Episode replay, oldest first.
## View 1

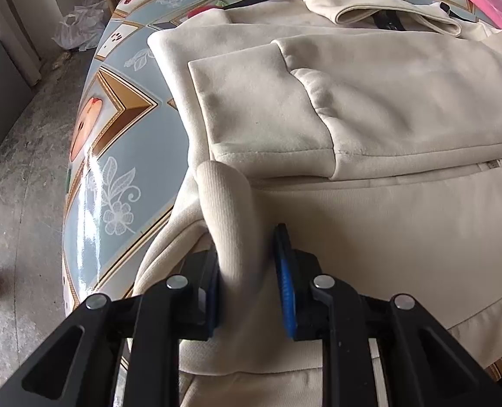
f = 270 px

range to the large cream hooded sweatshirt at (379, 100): 6.4 inches
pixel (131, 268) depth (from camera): 5.4 inches
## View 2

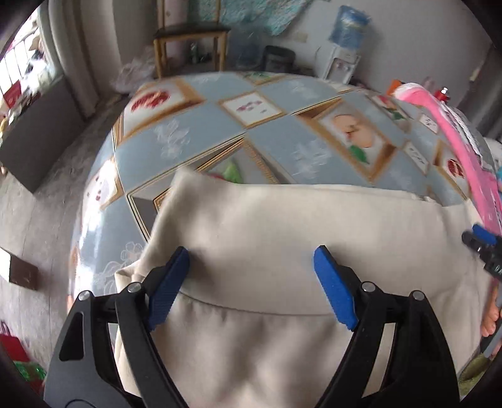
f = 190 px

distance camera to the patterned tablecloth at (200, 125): 7.8 inches
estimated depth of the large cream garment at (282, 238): 4.7 inches
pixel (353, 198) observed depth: 5.0 inches
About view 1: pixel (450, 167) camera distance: 5.4 inches
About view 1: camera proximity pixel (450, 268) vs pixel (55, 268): pixel (450, 268)
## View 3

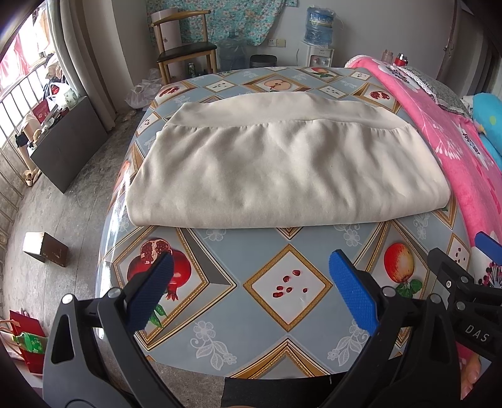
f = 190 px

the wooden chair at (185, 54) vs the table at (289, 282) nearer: the table
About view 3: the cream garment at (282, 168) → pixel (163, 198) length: 5.8 inches
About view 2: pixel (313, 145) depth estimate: 8.0 inches
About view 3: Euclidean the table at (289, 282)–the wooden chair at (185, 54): 53.8 inches
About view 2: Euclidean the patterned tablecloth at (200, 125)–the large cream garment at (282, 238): 6.0 inches
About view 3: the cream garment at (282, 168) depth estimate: 9.2 inches
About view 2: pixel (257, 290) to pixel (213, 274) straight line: 1.1 inches
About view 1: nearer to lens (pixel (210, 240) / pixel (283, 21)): pixel (210, 240)
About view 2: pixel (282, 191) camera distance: 5.3 inches
